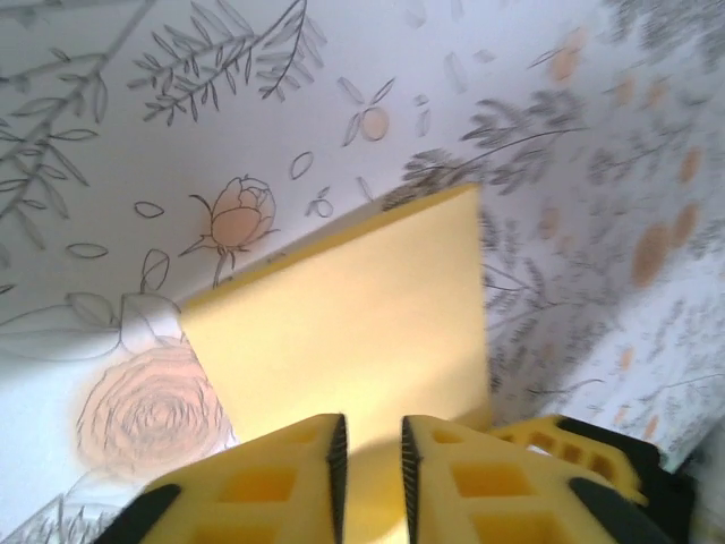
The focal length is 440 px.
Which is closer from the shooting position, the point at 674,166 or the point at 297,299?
the point at 297,299

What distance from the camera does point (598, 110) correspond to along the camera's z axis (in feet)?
0.61

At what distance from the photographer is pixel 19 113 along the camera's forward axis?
84 millimetres

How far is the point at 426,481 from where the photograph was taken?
64 mm

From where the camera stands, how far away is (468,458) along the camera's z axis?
2.76 inches

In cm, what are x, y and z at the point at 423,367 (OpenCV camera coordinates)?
(2.1, 3.6, 16.5)

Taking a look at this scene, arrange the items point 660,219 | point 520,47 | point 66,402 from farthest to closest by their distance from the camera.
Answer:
point 660,219, point 520,47, point 66,402

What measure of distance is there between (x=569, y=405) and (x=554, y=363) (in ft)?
0.13

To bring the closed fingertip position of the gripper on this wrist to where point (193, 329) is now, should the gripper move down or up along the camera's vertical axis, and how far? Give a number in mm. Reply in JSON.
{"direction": "up", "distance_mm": 20}

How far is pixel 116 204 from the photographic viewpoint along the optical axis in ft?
0.32

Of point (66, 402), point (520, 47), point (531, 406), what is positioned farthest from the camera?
point (531, 406)

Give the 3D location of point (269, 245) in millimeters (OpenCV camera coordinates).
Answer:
(-26, -7, 120)

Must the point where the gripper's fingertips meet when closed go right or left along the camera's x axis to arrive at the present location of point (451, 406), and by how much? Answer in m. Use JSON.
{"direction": "right", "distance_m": 0.034}

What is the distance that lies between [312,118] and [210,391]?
79 millimetres

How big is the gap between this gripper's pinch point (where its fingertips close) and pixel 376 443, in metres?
0.07

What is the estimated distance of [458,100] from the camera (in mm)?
143

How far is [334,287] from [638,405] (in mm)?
281

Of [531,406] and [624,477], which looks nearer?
[624,477]

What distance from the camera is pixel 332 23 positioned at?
113 mm

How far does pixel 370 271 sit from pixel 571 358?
15.2 centimetres

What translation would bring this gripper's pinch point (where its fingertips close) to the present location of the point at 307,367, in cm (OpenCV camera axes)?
(-2.0, -0.5, 4.1)

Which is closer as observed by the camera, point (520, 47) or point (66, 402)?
point (66, 402)

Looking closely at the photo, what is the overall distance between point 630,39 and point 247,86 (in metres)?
0.17

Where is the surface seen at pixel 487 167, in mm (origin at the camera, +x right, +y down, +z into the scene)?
(44, -38, 159)

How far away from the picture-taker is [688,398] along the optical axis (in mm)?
370

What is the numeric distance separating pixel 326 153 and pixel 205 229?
0.04 m

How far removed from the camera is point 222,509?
58 mm
